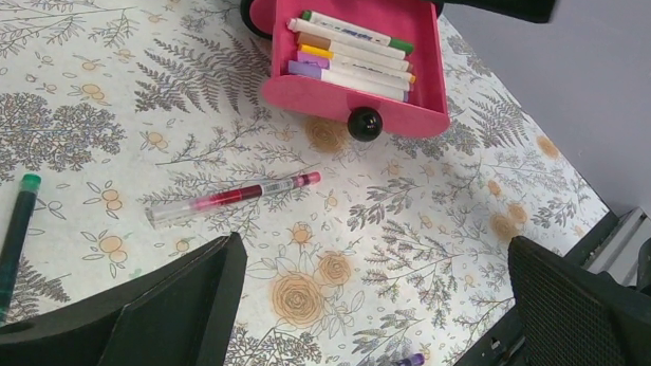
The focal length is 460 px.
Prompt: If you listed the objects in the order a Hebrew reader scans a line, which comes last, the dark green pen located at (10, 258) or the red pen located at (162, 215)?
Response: the dark green pen

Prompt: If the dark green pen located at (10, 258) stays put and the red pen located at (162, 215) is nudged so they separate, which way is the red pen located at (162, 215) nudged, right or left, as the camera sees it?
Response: right

